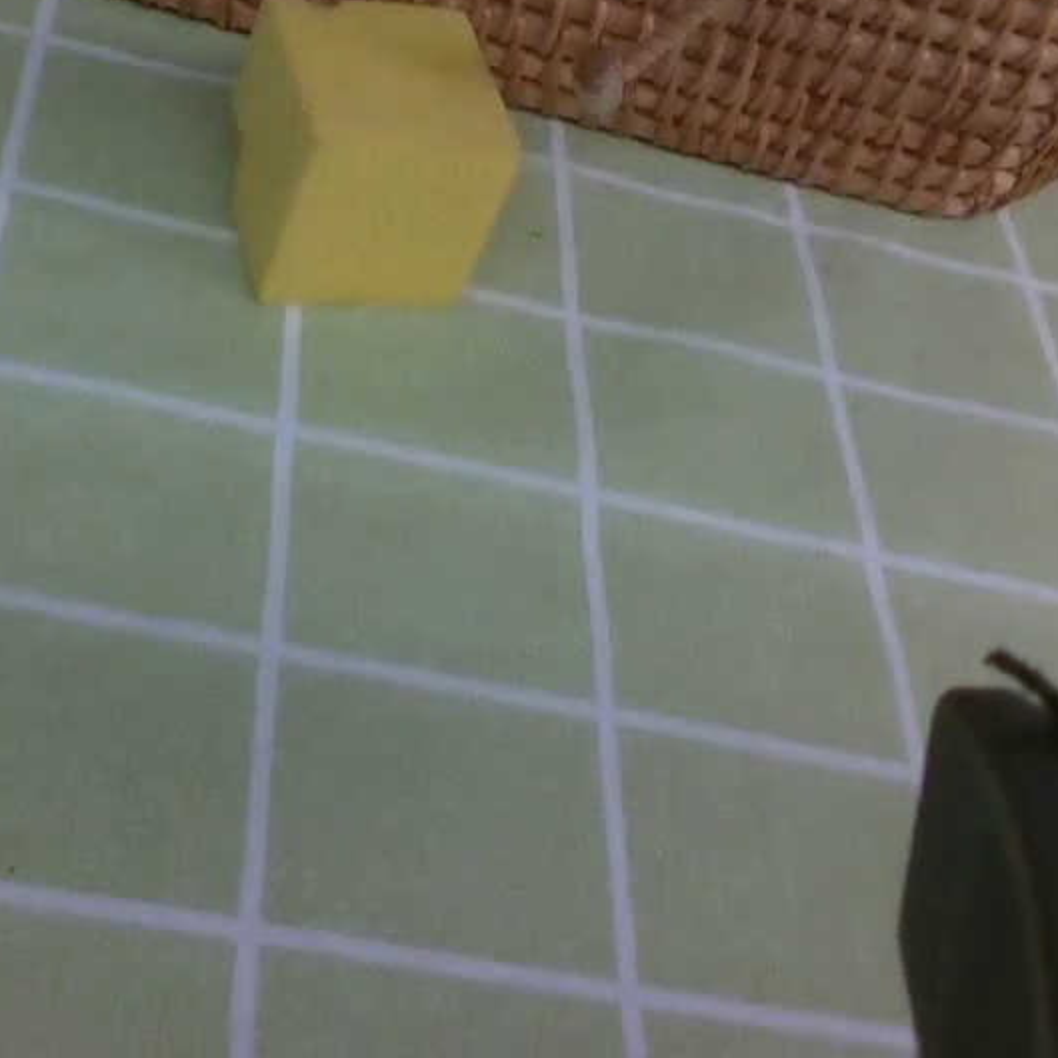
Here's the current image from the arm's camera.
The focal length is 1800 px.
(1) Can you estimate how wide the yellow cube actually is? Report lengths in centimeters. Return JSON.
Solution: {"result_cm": 4.5}
